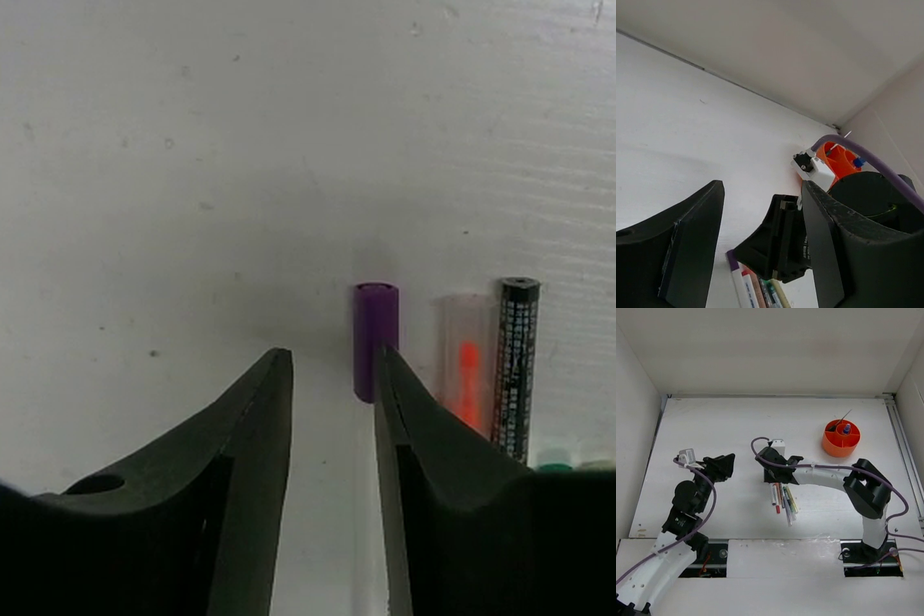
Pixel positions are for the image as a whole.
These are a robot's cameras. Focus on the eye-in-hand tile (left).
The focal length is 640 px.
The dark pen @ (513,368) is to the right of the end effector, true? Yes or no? yes
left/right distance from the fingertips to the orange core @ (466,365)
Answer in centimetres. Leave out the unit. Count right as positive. +3
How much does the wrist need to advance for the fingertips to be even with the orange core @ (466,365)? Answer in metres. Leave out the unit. 0.01
